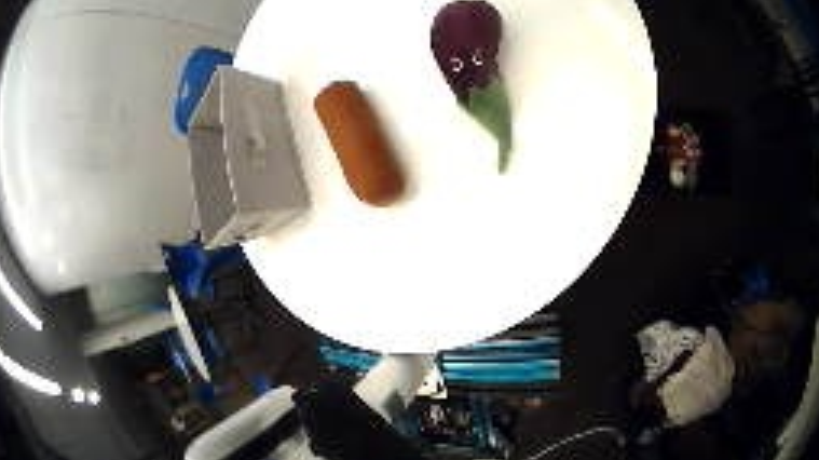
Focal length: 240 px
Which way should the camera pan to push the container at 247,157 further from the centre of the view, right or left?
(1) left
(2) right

2

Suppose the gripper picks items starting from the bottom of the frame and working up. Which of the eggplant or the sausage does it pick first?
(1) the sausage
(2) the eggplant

1

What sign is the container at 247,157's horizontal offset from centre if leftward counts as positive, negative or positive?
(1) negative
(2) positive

2

